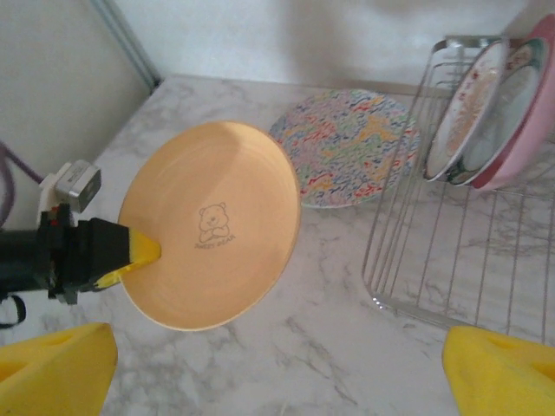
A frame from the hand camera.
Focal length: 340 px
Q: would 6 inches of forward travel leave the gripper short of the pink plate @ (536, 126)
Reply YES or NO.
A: YES
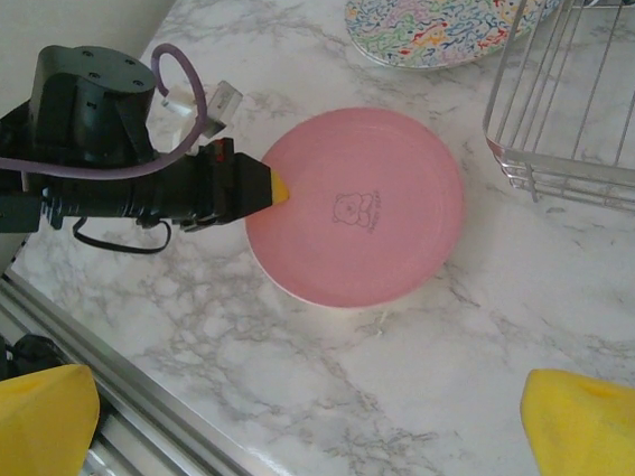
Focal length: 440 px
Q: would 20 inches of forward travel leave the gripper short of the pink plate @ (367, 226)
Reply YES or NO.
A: NO
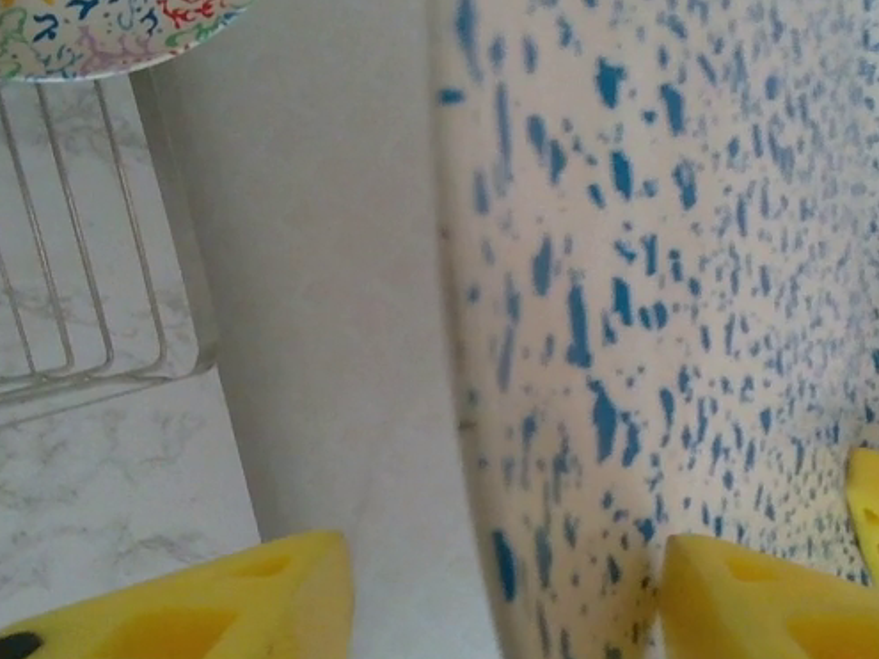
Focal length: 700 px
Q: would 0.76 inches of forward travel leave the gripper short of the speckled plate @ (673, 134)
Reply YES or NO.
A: YES
